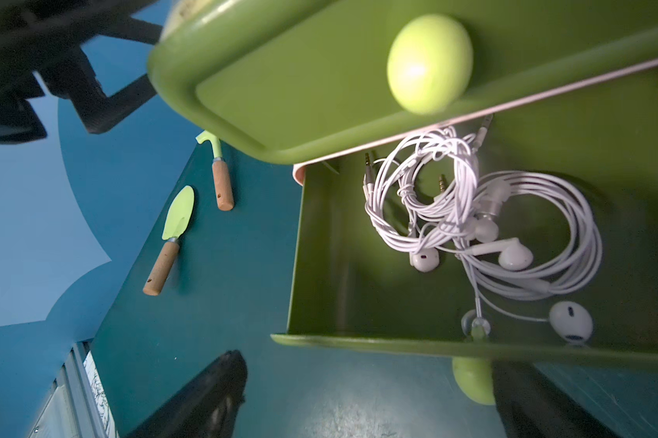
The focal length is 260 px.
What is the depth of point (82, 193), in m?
0.46
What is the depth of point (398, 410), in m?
0.22
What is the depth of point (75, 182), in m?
0.45
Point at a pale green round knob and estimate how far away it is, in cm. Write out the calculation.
Pixel: (429, 61)
Edges: (387, 64), (472, 64)
Apparent size = 472 − 387 = 85 px
True size ≈ 2.3 cm
Distance = focal length × true size / apparent size = 260 × 2.3 / 85 = 7.0 cm
